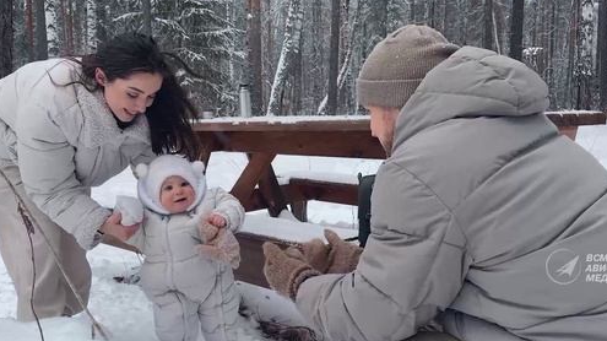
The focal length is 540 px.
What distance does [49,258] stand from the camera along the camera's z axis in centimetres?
251

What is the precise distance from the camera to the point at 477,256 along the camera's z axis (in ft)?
4.29

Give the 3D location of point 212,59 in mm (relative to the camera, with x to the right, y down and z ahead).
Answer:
(-2662, -3250, 15731)

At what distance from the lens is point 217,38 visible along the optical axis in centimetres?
1548

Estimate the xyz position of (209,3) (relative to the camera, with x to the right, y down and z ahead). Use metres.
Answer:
(-2.74, -4.85, 15.55)

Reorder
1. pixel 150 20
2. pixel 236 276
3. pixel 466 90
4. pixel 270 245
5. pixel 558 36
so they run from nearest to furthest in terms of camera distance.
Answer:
pixel 466 90 < pixel 270 245 < pixel 236 276 < pixel 150 20 < pixel 558 36

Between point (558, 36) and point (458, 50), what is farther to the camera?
point (558, 36)

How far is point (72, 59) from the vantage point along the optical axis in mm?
2430

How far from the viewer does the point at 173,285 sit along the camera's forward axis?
97.1 inches

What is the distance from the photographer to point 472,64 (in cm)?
139

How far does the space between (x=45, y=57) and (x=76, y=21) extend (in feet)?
35.9

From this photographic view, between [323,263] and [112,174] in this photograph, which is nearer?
[323,263]

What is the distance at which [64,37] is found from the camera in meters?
22.4

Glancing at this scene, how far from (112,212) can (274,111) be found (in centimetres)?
1449

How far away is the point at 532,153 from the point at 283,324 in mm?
2125

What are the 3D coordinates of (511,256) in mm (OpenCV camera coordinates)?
(480, 200, 1286)

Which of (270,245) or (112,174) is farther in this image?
(112,174)

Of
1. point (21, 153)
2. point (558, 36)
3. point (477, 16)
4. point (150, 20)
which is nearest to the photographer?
point (21, 153)

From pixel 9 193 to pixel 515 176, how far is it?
2.25 meters

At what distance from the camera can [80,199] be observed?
2.32 m

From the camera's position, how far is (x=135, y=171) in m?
2.53

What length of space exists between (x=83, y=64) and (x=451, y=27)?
104 ft

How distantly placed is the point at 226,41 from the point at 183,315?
45.9ft
